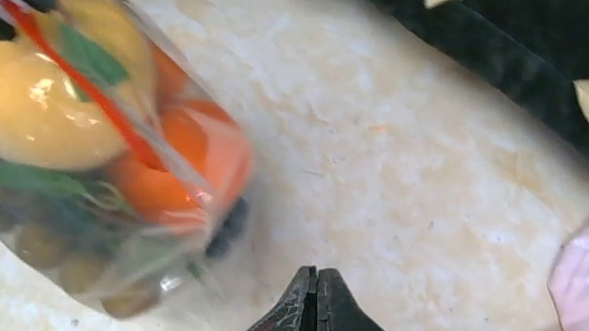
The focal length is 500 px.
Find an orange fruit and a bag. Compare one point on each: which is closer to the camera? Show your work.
Orange fruit: pixel (219, 152), depth ≈ 23.7 cm
Bag: pixel (82, 145), depth ≈ 18.6 cm
Depths: 18.6 < 23.7
Closer to the camera: bag
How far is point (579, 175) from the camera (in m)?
0.421
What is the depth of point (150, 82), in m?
0.199
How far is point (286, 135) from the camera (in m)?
0.405
